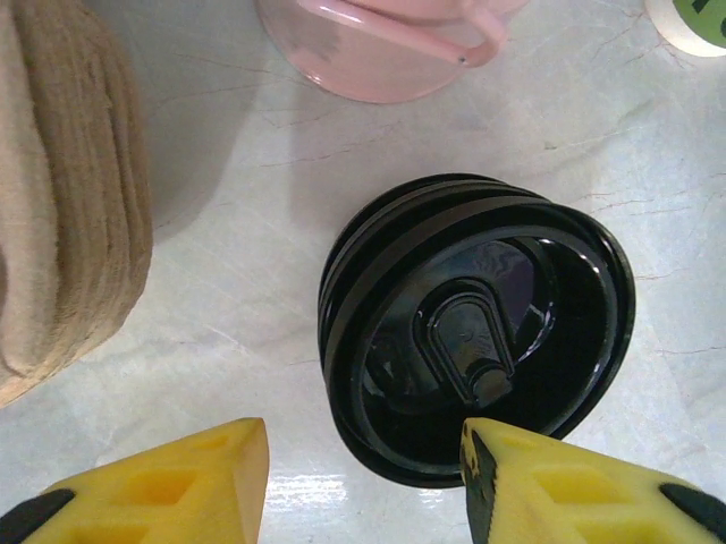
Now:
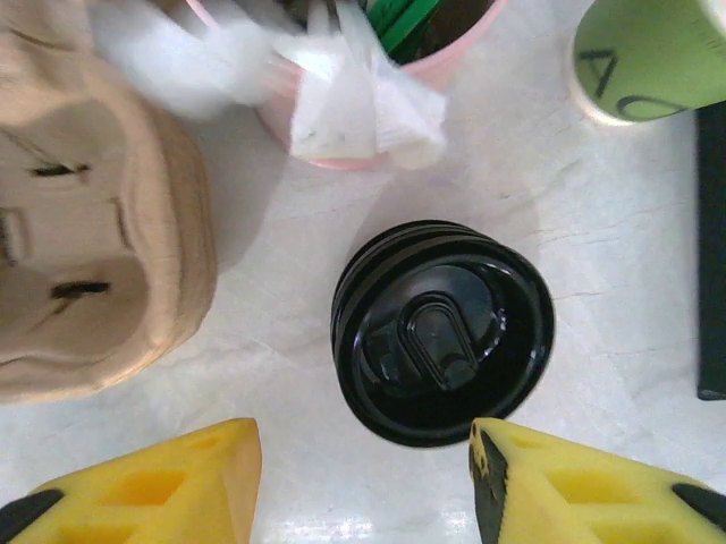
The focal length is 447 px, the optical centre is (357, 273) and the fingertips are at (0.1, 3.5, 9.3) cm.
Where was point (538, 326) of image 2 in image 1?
[609, 329]
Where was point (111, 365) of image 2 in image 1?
out of view
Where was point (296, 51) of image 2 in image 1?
out of view
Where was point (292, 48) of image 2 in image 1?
out of view
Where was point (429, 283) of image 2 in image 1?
[463, 267]
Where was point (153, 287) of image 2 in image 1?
[8, 270]
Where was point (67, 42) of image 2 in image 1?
out of view
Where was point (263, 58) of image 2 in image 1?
out of view
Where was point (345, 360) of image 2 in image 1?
[342, 367]
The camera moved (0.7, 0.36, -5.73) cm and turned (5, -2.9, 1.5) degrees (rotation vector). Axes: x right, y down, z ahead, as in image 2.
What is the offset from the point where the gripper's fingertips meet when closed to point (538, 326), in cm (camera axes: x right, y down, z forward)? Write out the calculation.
Same point in image 1: (609, 329)
Lens distortion: small
Without the rotation = (609, 329) rotated by (-5, 2.9, -1.5) degrees = (646, 364)
Shift in x = 646 - 538 = 108 px
Pixels from centre = 646 - 357 = 289 px
Depth = (focal length * move right - pixels from centre * move ahead) / shift = (447 * 0.7 - 289 * (-5.73)) / 108 = (312.9 - (-1655.97)) / 108 = 1968.87 / 108 = 18.2 cm
Right of the camera = (x - centre x) * depth / focal length = (538 - 357) * 18.2 / 447 = 7.4 cm
Down from the camera = (y - centre y) * depth / focal length = (326 - 273) * 18.2 / 447 = 2.2 cm
From the fingertips = (right, down, depth) - fingertips = (7.4, 2.2, 18.2) - (0.1, 3.5, 9.3) = (7.3, -1.3, 8.9) cm
If I closed now, would that point be between the fingertips? no
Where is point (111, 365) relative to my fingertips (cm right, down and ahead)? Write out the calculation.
Same point in image 1: out of view, so can't triangulate
Depth: about 13.5 cm
Right of the camera = (x - centre x) * depth / focal length = (111 - 357) * 13.5 / 447 = -7.4 cm
Down from the camera = (y - centre y) * depth / focal length = (365 - 273) * 13.5 / 447 = 2.8 cm
From the fingertips = (right, down, depth) - fingertips = (-7.4, 2.8, 13.5) - (0.1, 3.5, 9.3) = (-7.5, -0.7, 4.2) cm
If I closed now, would that point be between the fingertips? no
